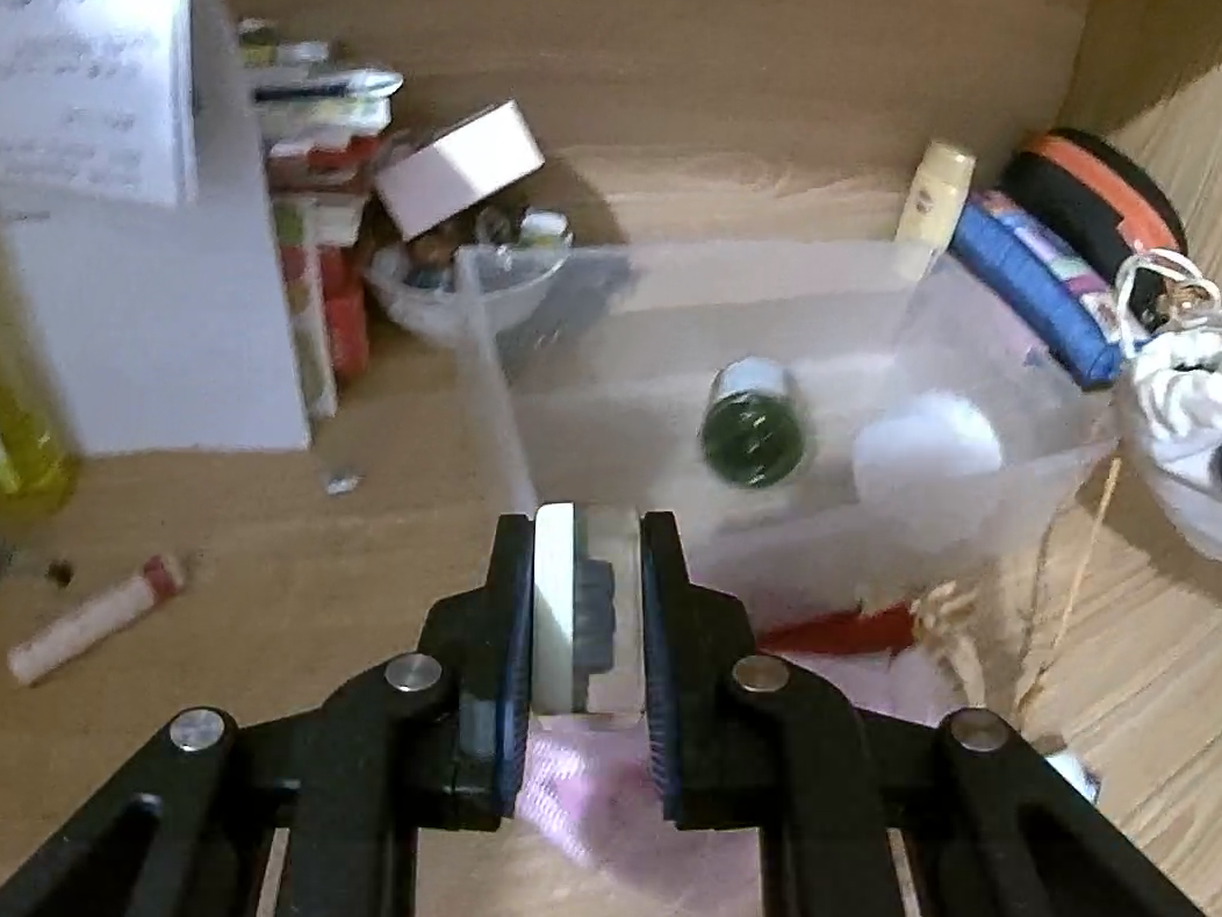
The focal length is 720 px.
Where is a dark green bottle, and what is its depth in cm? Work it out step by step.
Pixel: (753, 425)
Edge pixels: (699, 442), (800, 409)
Span in pixels = sqrt((800 - 699)**2 + (442 - 409)**2) = 106 px
True span ~ 4.3 cm
Depth = focal length * true span / span in pixels = 720 * 4.3 / 106 = 29.2 cm
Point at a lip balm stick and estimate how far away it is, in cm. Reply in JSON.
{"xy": [96, 617], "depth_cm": 20.3}
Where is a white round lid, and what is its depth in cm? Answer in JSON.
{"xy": [927, 449], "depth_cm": 25.6}
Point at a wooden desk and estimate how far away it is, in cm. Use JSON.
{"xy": [242, 524], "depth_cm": 26.2}
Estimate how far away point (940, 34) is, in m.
0.400
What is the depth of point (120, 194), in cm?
17.1
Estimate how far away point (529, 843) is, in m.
0.182
